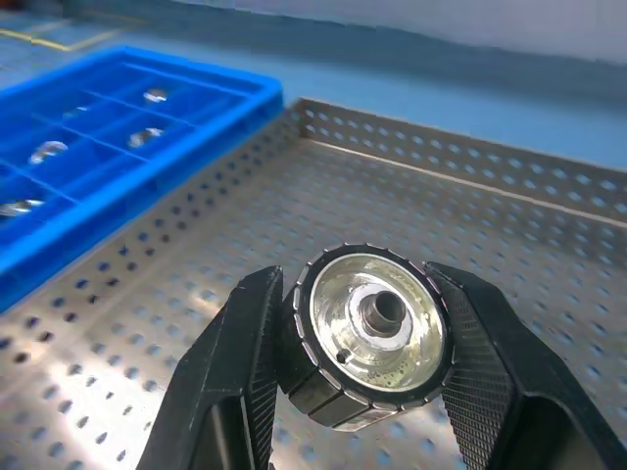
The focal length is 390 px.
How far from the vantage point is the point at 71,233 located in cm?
25.0

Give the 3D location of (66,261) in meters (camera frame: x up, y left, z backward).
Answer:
(-0.018, 0.161, -0.256)

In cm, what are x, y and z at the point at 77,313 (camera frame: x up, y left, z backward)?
(-5.1, 14.9, -25.0)

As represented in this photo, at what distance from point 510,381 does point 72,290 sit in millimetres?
257

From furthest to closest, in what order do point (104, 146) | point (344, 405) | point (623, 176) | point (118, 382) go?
point (104, 146), point (623, 176), point (118, 382), point (344, 405)

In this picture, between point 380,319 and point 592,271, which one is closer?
point 380,319

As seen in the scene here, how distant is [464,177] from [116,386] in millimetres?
301

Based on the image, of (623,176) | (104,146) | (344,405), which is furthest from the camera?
(104,146)

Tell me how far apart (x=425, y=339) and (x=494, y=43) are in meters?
0.553

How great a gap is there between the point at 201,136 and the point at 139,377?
0.192 metres

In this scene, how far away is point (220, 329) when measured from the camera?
70 millimetres

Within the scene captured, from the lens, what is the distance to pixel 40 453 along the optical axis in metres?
0.190

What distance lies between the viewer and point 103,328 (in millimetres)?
242

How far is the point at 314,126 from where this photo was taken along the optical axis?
15.30 inches

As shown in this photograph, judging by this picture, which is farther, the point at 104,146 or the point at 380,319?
the point at 104,146

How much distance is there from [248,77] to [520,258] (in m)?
0.295

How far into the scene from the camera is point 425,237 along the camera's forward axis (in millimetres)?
286

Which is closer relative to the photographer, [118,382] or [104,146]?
[118,382]

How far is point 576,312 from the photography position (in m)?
0.236

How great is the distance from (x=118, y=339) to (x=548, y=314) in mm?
264

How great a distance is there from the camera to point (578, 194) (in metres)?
0.293

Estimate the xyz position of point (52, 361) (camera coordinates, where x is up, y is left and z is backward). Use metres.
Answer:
(-0.075, 0.150, -0.227)

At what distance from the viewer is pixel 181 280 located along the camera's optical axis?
0.268m
